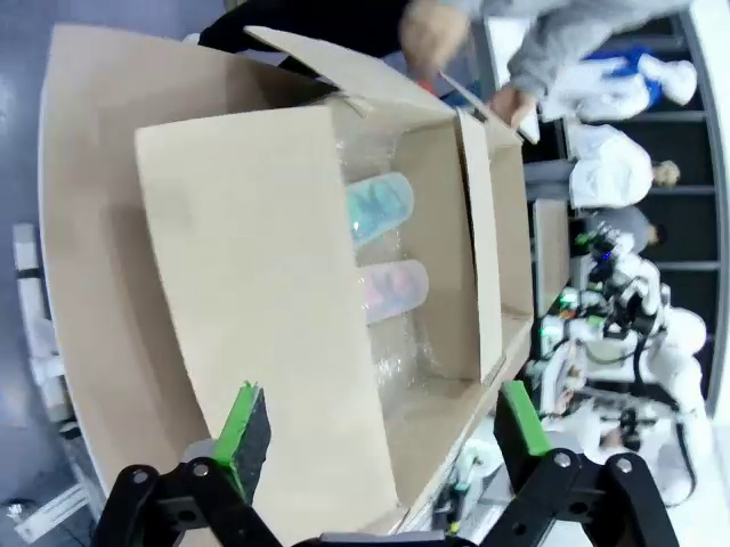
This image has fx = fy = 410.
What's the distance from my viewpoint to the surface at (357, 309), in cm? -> 29 centimeters
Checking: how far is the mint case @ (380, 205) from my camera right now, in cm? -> 43 centimeters
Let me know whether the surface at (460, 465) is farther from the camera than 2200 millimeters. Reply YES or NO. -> NO
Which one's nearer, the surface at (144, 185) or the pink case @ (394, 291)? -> the surface at (144, 185)
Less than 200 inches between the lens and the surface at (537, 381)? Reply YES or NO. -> YES
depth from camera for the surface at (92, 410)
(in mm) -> 225 millimeters
